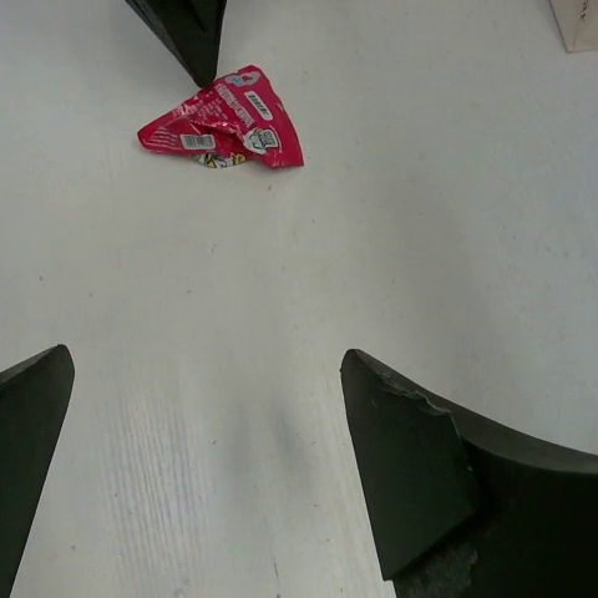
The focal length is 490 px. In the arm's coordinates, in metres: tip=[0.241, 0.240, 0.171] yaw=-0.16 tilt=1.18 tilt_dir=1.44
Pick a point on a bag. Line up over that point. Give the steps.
Bag: at (591, 25)
Spot straight below the gripper: (235, 407)
Offset right in the picture ≈ 0.232 m
Offset up in the picture ≈ 0.239 m
Picture right, in the arm's axes = (cos(yaw), sin(yaw)) = (cos(-0.16), sin(-0.16)) = (0.987, -0.159)
Picture up, in the arm's axes = (-sin(yaw), cos(yaw)) = (0.159, 0.987)
Move = offset right · picture right + offset up · picture up = 0.232 · (0.987, -0.159) + 0.239 · (0.159, 0.987) = (0.267, 0.199) m
Target = tip + move = (0.241, 0.240) + (0.267, 0.199) = (0.508, 0.439) m
Length of the move = √(0.267² + 0.199²) = 0.333 m
Lined up to begin with (within 0.02 m)? 0.333 ≥ 0.02, so no
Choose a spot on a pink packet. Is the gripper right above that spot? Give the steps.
Pink packet: at (224, 122)
Spot straight below the gripper: (235, 407)
Offset right in the picture ≈ -0.007 m
Offset up in the picture ≈ 0.189 m
Picture right, in the arm's axes = (cos(yaw), sin(yaw)) = (cos(-0.16), sin(-0.16)) = (0.987, -0.159)
Picture up, in the arm's axes = (-sin(yaw), cos(yaw)) = (0.159, 0.987)
Move = offset right · picture right + offset up · picture up = -0.007 · (0.987, -0.159) + 0.189 · (0.159, 0.987) = (0.023, 0.188) m
Target = tip + move = (0.241, 0.240) + (0.023, 0.188) = (0.264, 0.428) m
Length of the move = √(0.023² + 0.188²) = 0.189 m
Lined up (within 0.02 m)? 0.189 ≥ 0.02, so no
